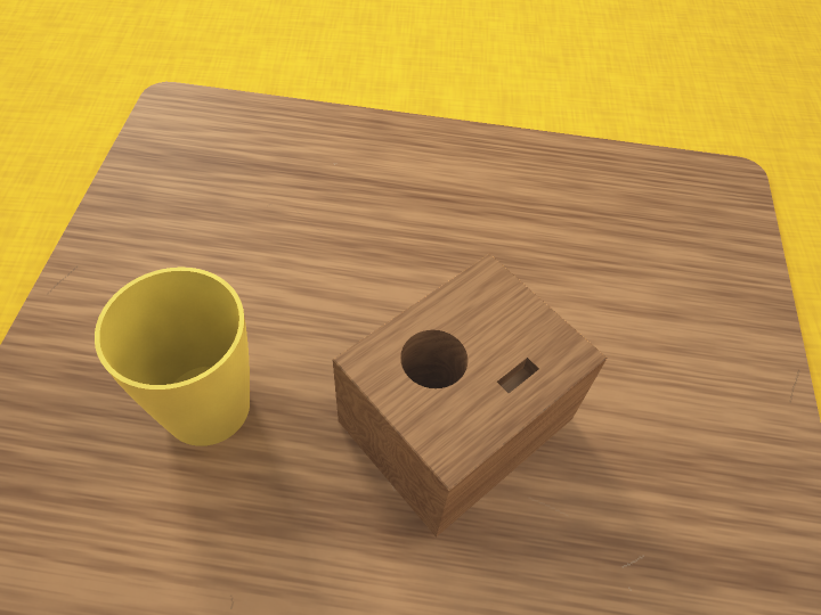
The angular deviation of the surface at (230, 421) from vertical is 8 degrees.
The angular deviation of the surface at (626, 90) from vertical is 90 degrees.
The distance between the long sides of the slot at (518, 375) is 7 mm.
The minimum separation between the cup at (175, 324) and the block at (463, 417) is 35 mm.
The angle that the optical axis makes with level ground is 56 degrees.
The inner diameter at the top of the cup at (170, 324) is 51 mm.
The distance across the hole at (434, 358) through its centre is 27 mm.
